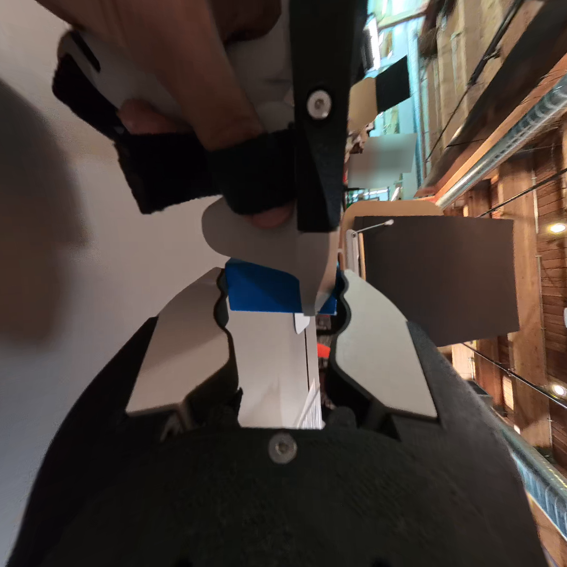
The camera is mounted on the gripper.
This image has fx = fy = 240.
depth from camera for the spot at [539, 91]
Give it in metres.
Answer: About 2.660 m.
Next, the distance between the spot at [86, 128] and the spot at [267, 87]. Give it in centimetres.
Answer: About 12.2 cm.
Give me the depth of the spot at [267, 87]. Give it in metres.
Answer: About 0.080 m.
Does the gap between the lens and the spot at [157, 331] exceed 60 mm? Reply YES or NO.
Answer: YES.
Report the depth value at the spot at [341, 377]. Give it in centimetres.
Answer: About 7.1 cm.
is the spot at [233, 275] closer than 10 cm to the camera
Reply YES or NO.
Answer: NO.
